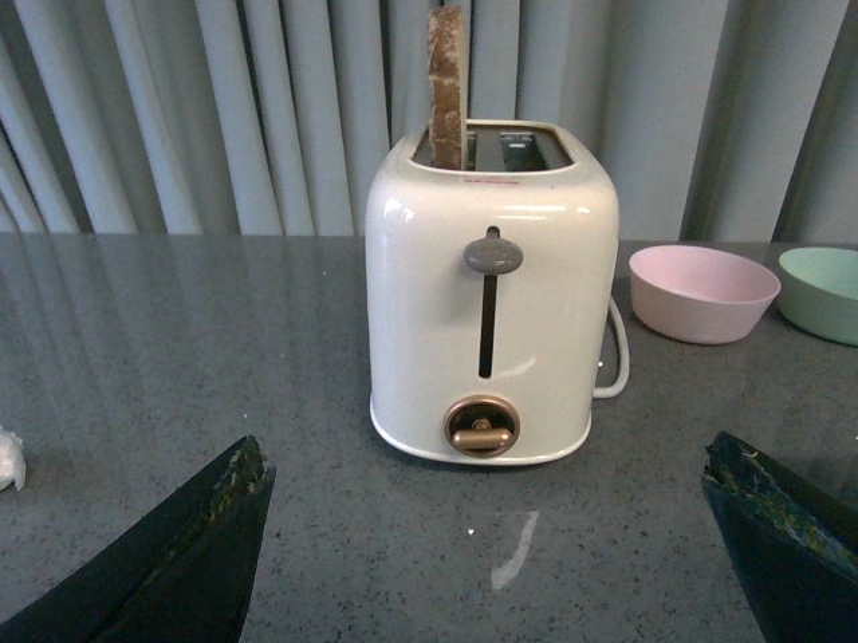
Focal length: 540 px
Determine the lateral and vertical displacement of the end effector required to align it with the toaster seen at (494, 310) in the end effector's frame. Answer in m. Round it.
0.02 to the right, 0.05 down
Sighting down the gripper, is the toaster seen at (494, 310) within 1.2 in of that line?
Nope.
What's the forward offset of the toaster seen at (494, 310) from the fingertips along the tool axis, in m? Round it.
0.14
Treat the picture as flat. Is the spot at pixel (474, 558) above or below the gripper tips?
Below.
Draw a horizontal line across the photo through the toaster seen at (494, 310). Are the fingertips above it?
Nope.
